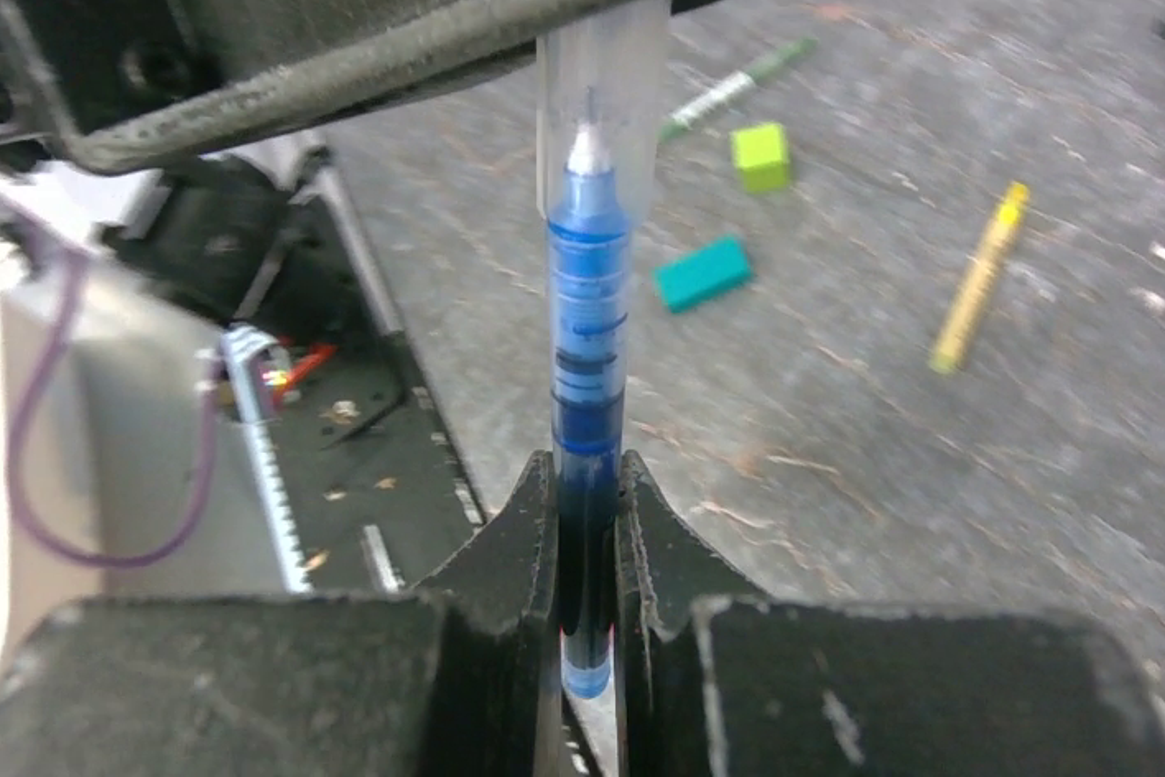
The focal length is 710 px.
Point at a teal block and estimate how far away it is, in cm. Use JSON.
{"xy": [703, 272], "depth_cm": 38.8}
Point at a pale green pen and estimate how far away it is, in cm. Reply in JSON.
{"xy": [736, 89], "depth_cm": 43.0}
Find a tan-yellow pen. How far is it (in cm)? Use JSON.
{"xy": [978, 279], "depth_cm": 34.1}
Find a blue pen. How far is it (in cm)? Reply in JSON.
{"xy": [588, 341], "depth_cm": 9.2}
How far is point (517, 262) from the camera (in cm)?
45.1
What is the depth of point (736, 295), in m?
0.391
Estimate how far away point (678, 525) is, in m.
0.101
